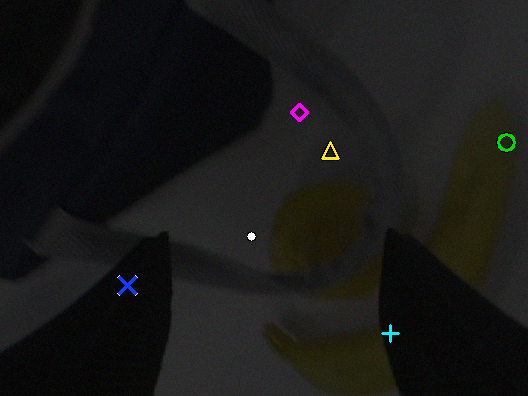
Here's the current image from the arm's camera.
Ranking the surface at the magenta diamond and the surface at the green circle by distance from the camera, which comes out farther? The surface at the magenta diamond sits farther back.
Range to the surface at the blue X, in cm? That's 9.6 cm.
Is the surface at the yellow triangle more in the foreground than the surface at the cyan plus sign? No.
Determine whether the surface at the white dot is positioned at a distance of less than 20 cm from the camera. No.
